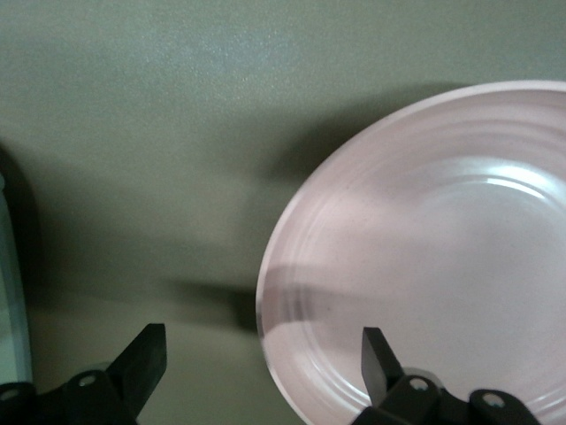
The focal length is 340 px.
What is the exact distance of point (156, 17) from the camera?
14.6 centimetres

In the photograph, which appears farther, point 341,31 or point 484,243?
point 484,243

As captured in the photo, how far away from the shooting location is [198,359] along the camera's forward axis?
20.0 centimetres

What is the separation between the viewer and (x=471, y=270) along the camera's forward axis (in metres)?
0.168

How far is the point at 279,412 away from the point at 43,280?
0.157m

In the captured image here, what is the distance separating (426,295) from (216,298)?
0.363 feet

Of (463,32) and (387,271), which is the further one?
(387,271)

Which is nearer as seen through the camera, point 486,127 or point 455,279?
point 486,127

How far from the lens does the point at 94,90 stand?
0.516ft

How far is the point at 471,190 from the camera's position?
0.157 meters

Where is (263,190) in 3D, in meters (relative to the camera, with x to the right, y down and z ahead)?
(-0.010, -0.012, 0.166)

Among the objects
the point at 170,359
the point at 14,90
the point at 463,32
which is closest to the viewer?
the point at 463,32

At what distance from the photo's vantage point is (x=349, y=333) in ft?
0.604

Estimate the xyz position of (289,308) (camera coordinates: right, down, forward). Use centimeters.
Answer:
(0.2, 4.7, 17.6)

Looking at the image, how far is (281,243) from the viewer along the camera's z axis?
159 millimetres

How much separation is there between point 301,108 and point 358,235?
6.5 cm

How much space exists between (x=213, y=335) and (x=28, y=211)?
118 mm

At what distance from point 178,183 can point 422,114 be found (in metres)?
0.116

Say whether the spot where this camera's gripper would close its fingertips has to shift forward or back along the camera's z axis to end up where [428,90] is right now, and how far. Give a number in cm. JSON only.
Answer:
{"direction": "back", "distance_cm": 1.8}

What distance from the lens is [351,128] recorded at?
15.4 centimetres

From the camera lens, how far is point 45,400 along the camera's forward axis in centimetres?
10.3

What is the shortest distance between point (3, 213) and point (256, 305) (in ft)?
0.427

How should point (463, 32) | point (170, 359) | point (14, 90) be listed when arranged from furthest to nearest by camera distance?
point (170, 359) > point (14, 90) > point (463, 32)

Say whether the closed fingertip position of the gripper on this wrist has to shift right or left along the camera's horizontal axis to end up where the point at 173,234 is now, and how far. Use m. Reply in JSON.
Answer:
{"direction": "left", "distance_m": 0.047}

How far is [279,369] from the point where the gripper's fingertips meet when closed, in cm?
1.9

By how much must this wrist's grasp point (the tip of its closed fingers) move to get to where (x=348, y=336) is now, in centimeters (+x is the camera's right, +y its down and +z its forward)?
(4.4, 0.3, 2.0)

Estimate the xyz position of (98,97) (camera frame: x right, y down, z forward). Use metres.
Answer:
(-0.087, -0.055, 0.158)
